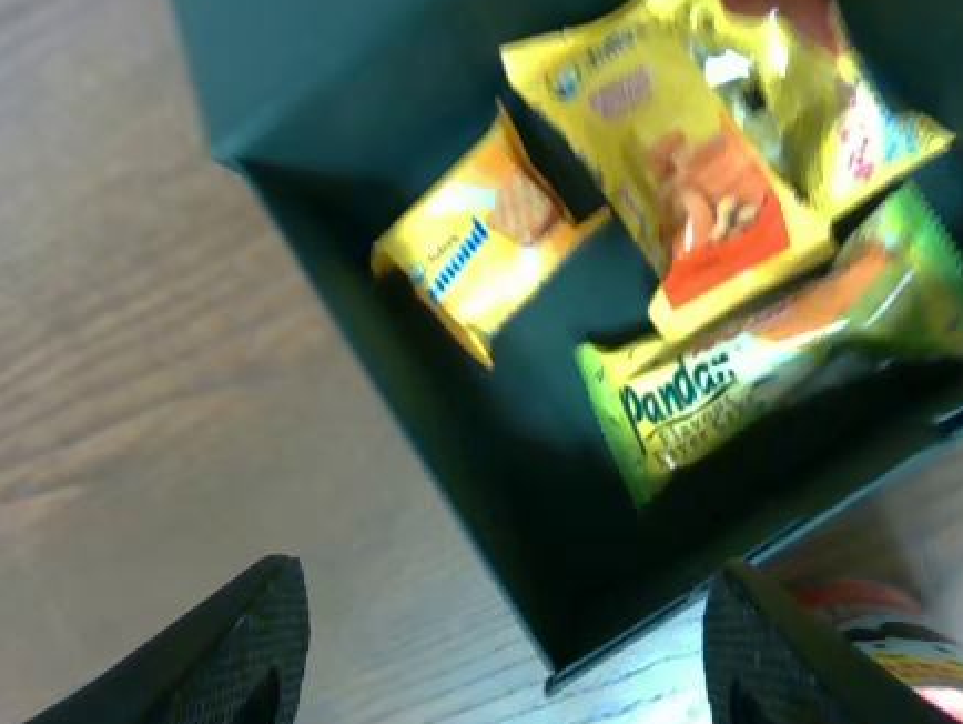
### If the wrist camera were remounted upside down, on which side of the gripper would the green packet at (897, 305) show up in its photos, right or left?
left

### After rotating the picture a whole turn, is the yellow Apollo packet at (487, 236) on the right or left of the green packet at (897, 305)?
left

